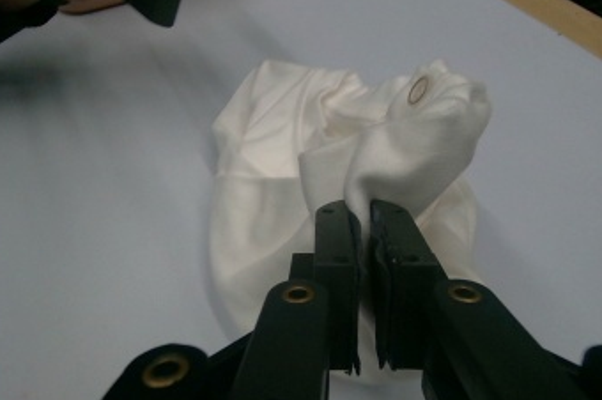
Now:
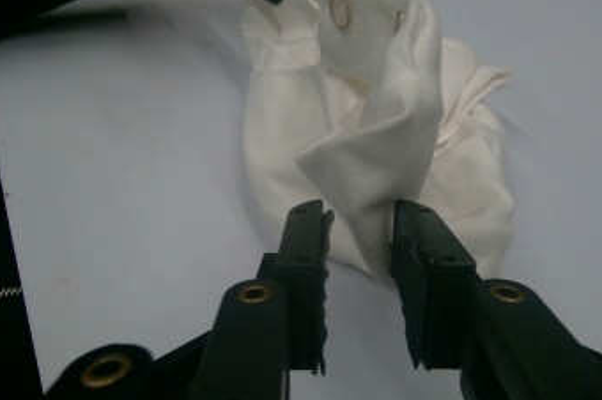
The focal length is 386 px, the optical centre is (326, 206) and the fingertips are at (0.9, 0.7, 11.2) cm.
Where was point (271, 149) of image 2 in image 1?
[236, 258]
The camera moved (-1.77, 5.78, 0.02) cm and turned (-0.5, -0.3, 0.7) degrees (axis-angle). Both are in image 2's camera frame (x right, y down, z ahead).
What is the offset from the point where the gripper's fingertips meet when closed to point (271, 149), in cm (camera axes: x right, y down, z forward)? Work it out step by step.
Match in image 1: (236, 258)
Lens distortion: small
Corrected for the turn = (236, 258) rotated by (0.5, 0.3, -0.7) degrees = (239, 256)
Disparity in y = 256 − 149 = 107 px
Pixels from centre = 256 − 206 = 50 px
Depth = (focal length × move down − pixels from centre × move ahead) ÷ disparity = (386 × 5.78 − 50 × 0.02) ÷ 107 = (2231.08 − 1) ÷ 107 = 2230.08 ÷ 107 = 20.8 cm
Right of the camera = (x − centre x) × depth ÷ focal length = (271 − 326) × 20.8 ÷ 386 = -3.0 cm
Down from the camera = (y − centre y) × depth ÷ focal length = (149 − 206) × 20.8 ÷ 386 = -3.1 cm
From the fingertips = (right, down, depth) − fingertips = (-3.0, -3.1, 20.8) − (0.9, 0.7, 11.2) = (-3.9, -3.8, 9.6) cm
Would closing now pinch that exact spot? no
